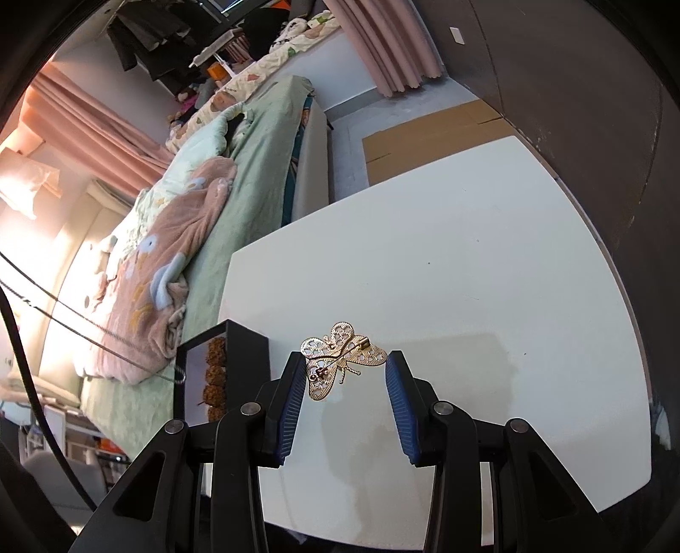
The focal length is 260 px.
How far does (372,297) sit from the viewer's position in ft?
0.761

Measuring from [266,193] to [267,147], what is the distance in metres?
0.194

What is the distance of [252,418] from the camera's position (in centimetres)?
6.9

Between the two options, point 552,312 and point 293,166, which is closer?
point 552,312

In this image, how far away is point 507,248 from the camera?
18.1 cm

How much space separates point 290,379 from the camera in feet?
0.303

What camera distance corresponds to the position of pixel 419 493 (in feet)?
0.452

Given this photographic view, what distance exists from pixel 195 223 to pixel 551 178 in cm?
64.7

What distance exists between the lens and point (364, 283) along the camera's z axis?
9.55 inches

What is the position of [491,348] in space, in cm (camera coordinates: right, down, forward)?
(10.4, 3.9, 16.0)

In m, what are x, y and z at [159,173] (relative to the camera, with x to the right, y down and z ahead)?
(-1.434, -0.926, 1.512)

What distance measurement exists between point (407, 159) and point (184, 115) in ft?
6.447

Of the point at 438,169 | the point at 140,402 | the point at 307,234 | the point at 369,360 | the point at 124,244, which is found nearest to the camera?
the point at 369,360

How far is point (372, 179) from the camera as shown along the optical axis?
0.999 m

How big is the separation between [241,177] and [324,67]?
1.200 m

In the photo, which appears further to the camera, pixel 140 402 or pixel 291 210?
pixel 291 210

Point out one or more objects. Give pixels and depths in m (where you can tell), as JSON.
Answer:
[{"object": "gold butterfly brooch", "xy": [340, 357], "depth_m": 0.128}, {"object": "chain", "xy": [88, 339]}, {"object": "white table", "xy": [468, 298], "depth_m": 0.186}, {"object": "black jewelry box", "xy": [221, 374], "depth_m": 0.195}]

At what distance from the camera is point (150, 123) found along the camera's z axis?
4.414 feet
